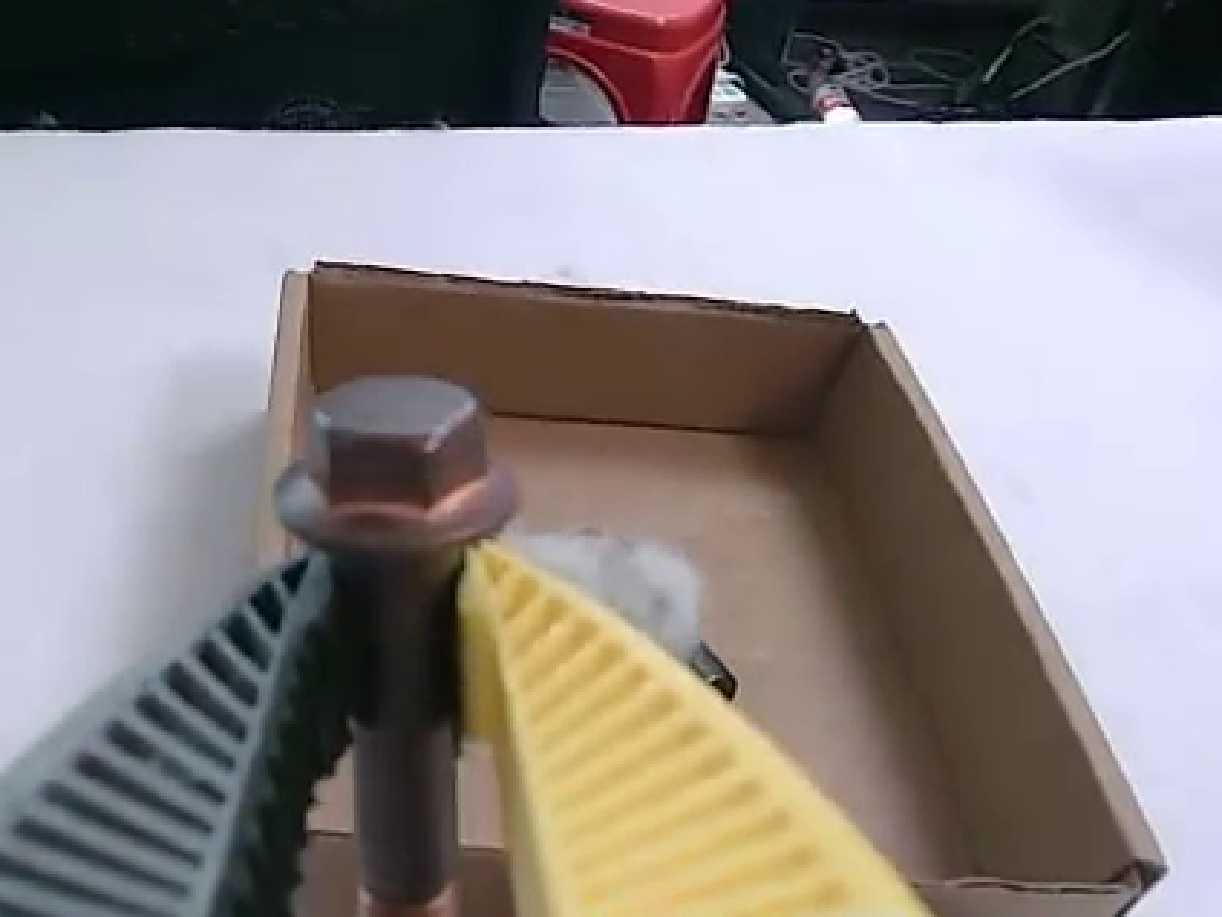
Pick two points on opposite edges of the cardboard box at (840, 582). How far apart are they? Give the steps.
Actual size: about 19.3 cm
Edges: (390, 272), (1121, 776)
Size in pixels = sqrt((1121 - 390)^2 + (776 - 272)^2) = 888 px
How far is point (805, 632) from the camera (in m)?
0.303
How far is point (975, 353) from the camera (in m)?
0.402
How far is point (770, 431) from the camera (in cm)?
36.2
